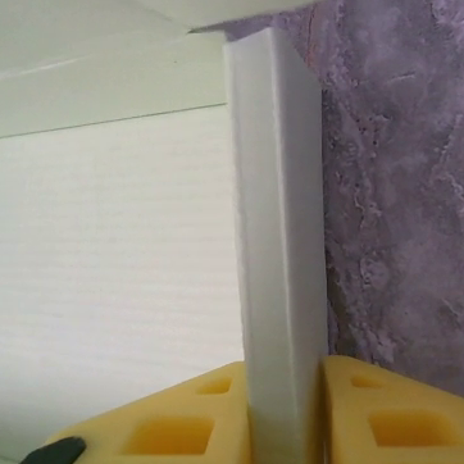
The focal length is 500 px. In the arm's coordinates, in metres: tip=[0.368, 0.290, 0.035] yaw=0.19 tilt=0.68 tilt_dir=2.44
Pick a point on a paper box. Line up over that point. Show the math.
Paper box: at (80, 269)
Where the gripper would land: (330, 358)
Error right in the image: about -0.070 m
Error up in the image: about 0.019 m
Image right, in the arm's axes = (cos(yaw), sin(yaw)) = (cos(0.19), sin(0.19)) = (0.982, 0.189)
Image up, in the arm's axes = (-sin(yaw), cos(yaw)) = (-0.189, 0.982)
Move = error right * image right + error up * image up = -0.070 * (0.982, 0.189) + 0.019 * (-0.189, 0.982) = (-0.072, 0.005) m
Goal = tip + move = (0.368, 0.290) + (-0.072, 0.005) = (0.296, 0.295) m
Distance to move = sqrt((-0.072)^2 + 0.005^2) = 0.072 m
Lined up before moving (within 0.02 m)? 0.072 >= 0.02, so no
